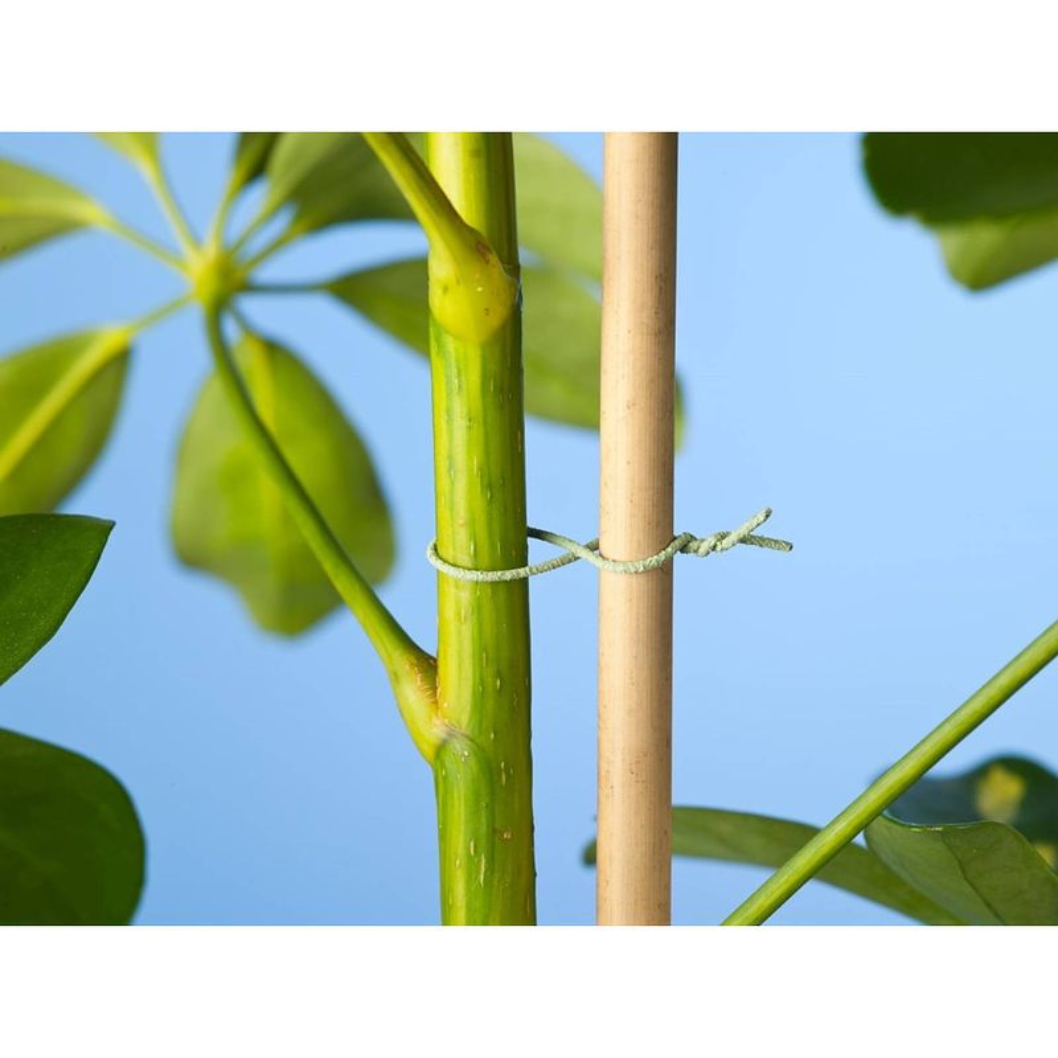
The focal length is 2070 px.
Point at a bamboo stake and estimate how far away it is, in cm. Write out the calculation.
Position in the image: (636, 529)
Opposite edges: (636, 132), (636, 919)
Span in the image = 919 - 132 = 787 px
Physical span ≈ 9.6 cm
Distance = focal length · physical span / span in the image = 2070 · 9.6 / 787 = 25.3 cm
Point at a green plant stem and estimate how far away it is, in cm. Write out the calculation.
Position in the image: (480, 540)
Opposite edges: (475, 138), (486, 921)
Span in the image = √((486 - 475)² + (921 - 138)²) = 783 px
Physical span ≈ 9.3 cm
Distance = focal length · physical span / span in the image = 2070 · 9.3 / 783 = 24.6 cm
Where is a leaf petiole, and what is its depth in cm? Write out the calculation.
Position in the image: (333, 558)
Opposite edges: (206, 308), (441, 741)
Span in the image = √((441 - 206)² + (741 - 308)²) = 493 px
Physical span ≈ 6.0 cm
Distance = focal length · physical span / span in the image = 2070 · 6.0 / 493 = 25.2 cm
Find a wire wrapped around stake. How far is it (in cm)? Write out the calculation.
Position in the image: (609, 562)
Opposite edges: (434, 568), (788, 541)
Span in the image = √((788 - 434)² + (568 - 541)²) = 355 px
Physical span ≈ 4.4 cm
Distance = focal length · physical span / span in the image = 2070 · 4.4 / 355 = 25.7 cm
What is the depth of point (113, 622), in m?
0.379
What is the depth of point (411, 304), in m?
0.366
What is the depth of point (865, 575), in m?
0.367
